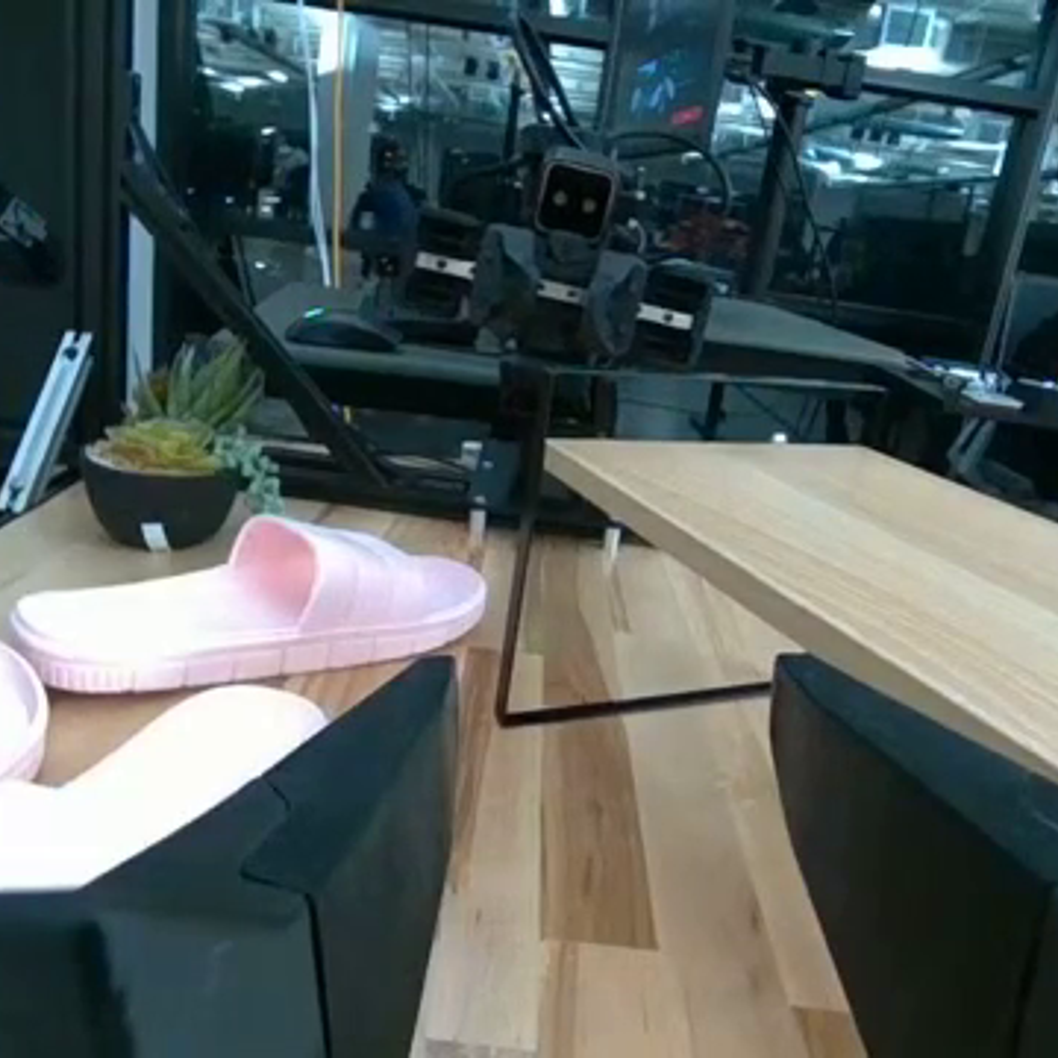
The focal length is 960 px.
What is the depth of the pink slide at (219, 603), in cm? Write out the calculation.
True span ~ 24.7 cm
Edge pixels: (16, 633), (470, 568)
Apparent span = sqrt((470 - 16)**2 + (633 - 568)**2) = 459 px
Distance from the camera = focal length * true span / apparent span = 960 * 24.7 / 459 = 51.7 cm
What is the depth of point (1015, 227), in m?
3.64
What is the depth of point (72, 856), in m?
0.27
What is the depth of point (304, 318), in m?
1.05
